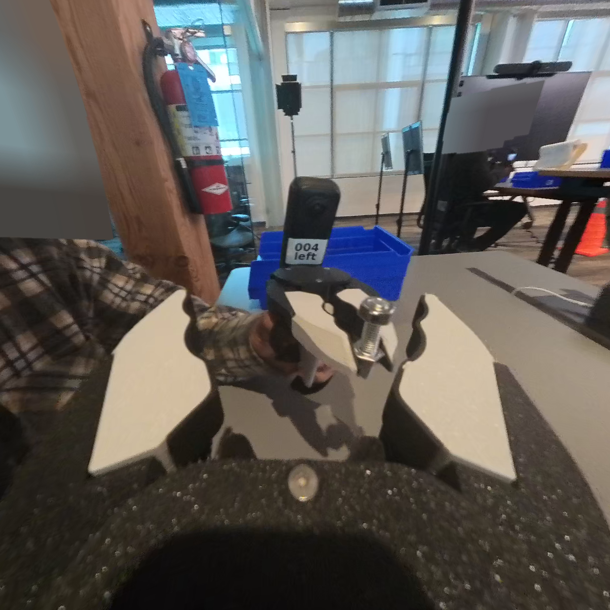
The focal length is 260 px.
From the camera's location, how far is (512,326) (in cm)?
40.3

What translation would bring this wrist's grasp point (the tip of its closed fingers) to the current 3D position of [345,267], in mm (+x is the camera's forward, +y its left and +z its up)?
(303, -71, 57)

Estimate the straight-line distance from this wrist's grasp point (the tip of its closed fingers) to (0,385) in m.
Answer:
0.26

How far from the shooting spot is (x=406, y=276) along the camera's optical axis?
1.957 ft

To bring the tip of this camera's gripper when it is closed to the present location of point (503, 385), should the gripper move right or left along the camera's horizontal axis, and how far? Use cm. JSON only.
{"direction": "right", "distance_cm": 5.8}

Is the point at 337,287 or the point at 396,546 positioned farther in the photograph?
the point at 337,287

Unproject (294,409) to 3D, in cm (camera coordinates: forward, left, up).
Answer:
(28.5, 1.2, -11.6)

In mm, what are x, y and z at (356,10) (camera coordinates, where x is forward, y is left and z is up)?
(3313, -672, 3815)

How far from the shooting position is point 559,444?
6.0 cm

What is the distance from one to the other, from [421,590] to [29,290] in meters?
0.35

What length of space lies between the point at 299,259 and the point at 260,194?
4.67 meters

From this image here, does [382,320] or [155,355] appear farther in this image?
[382,320]

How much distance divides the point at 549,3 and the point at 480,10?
878 millimetres

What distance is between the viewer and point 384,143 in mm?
2483

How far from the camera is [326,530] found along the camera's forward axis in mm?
43

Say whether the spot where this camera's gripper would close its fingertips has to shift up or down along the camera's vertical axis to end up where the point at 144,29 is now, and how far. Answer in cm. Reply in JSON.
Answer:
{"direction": "up", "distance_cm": 57.6}

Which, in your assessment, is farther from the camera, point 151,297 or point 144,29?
point 144,29

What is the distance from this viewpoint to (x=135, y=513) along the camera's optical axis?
0.146 ft

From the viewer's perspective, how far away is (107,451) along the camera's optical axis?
0.06m

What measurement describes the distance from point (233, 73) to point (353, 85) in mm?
1947

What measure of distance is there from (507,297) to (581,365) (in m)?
0.19

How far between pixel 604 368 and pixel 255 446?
427 mm

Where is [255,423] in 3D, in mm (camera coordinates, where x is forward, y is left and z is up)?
(272, 52, -125)

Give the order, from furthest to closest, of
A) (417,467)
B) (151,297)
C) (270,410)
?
(151,297)
(270,410)
(417,467)

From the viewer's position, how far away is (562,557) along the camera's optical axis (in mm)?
44

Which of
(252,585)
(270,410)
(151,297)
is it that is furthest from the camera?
(151,297)

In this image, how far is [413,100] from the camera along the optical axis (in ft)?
14.50
